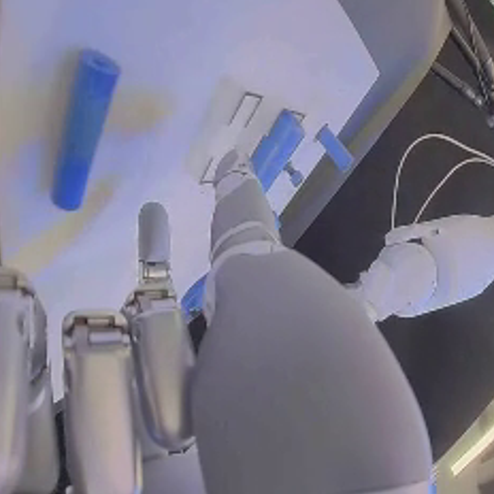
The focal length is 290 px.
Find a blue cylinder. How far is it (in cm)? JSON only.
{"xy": [94, 84], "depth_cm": 7.9}
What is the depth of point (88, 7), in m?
0.069
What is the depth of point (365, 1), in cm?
16.1
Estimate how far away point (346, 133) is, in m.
0.376
